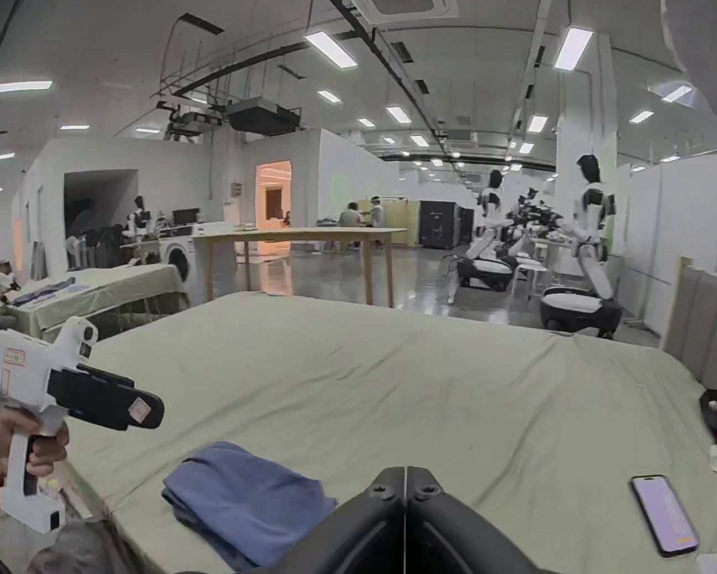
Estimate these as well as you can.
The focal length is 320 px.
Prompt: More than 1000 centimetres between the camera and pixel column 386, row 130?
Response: No

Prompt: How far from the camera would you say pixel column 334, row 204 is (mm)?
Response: 7897 millimetres from the camera.

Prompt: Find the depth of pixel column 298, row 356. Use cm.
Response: Somewhere near 82.9 centimetres.

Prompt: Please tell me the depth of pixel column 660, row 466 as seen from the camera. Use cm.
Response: 30.2 centimetres.

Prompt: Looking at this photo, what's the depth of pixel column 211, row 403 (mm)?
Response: Somewhere near 587 millimetres.

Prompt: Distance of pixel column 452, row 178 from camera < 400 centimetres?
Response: No

